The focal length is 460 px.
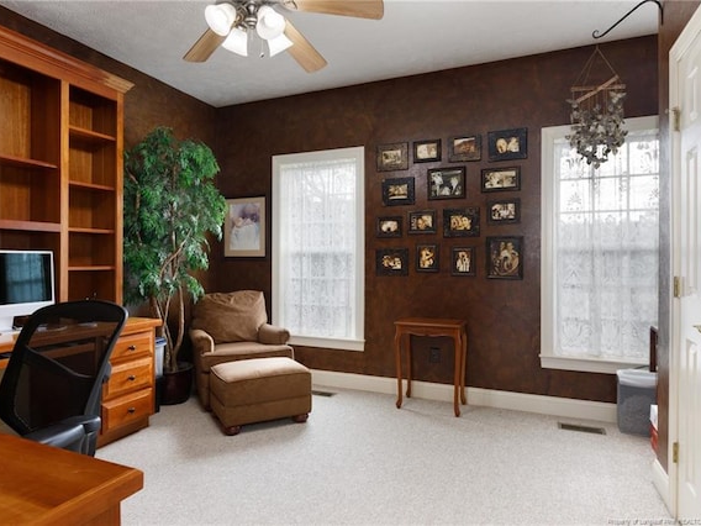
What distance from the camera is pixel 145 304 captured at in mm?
4061

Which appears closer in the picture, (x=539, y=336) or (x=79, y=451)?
(x=79, y=451)

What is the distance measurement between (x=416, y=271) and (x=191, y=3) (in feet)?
8.72

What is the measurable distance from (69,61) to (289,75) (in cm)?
176

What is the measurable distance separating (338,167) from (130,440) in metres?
2.88

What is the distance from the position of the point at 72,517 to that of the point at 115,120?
3272mm

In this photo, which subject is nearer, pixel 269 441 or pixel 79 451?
pixel 79 451

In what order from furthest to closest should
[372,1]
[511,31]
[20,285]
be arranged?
1. [511,31]
2. [20,285]
3. [372,1]

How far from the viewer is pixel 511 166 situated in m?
3.79

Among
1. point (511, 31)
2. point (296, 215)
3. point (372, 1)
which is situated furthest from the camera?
point (296, 215)

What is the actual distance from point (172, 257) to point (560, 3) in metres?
3.33

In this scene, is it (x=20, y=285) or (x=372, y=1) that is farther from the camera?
(x=20, y=285)

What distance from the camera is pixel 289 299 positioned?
468cm

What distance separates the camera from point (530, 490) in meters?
2.41

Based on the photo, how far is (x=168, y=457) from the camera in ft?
9.09

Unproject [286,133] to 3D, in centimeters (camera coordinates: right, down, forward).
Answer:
(-65, -131, 465)

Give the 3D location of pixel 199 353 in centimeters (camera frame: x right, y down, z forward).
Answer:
(-124, 75, 376)

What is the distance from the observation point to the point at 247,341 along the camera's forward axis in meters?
4.18

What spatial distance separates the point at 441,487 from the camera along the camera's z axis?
2.44 m

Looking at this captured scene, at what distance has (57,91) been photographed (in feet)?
9.83

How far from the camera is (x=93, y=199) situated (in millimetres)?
3516

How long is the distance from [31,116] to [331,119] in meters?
2.44

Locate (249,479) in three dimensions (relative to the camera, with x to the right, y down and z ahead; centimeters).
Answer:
(-55, 118, 249)
